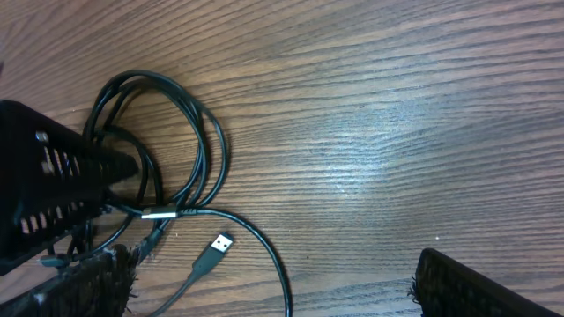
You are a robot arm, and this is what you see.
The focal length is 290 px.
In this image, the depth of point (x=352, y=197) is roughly 20cm.
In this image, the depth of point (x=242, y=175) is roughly 22cm.
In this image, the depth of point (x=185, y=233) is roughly 24cm.
